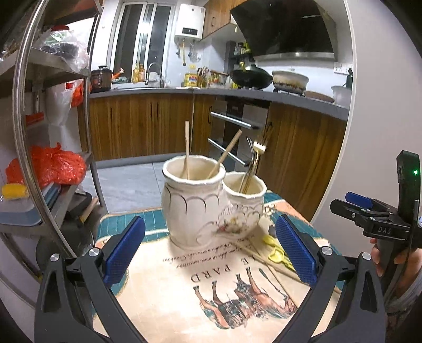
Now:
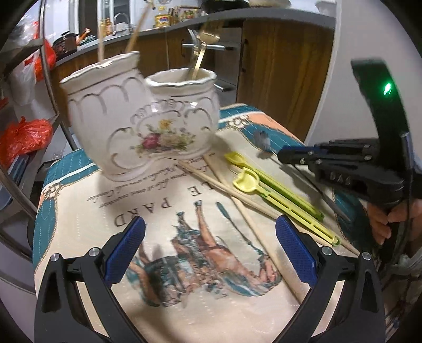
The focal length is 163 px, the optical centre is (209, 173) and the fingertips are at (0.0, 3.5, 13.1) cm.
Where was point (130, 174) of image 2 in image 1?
[200, 246]
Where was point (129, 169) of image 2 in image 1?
[201, 244]
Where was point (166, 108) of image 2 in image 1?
[237, 210]
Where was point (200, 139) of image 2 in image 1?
[250, 228]
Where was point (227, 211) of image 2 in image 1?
[265, 273]
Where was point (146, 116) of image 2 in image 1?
[225, 214]
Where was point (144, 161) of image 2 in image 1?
[210, 239]
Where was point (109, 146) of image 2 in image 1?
[200, 231]
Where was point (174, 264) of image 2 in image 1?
[237, 303]
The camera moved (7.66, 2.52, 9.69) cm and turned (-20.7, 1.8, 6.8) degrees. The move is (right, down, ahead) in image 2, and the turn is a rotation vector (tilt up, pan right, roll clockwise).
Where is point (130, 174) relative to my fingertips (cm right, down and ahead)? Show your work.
Same point in image 1: (200, 246)
Lens distortion: too large to triangulate
Estimated depth ≈ 17.2 cm
Right of the camera ≈ -9.1 cm
Down from the camera ≈ 0.1 cm
From the fingertips = (right, down, depth) - fingertips = (-9.1, 0.1, 17.2) - (0.0, 3.5, 13.1) = (-9.1, -3.4, 4.1) cm
Between the fingers? no
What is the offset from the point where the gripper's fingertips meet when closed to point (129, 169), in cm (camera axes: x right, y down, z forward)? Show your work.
Same point in image 1: (201, 244)
Lens distortion: too large to triangulate
Estimated depth ≈ 16.5 cm
Right of the camera ≈ -8.9 cm
Down from the camera ≈ -0.4 cm
From the fingertips = (right, down, depth) - fingertips = (-8.9, -0.4, 16.5) - (0.0, 3.5, 13.1) = (-8.9, -3.9, 3.4) cm
Between the fingers? no
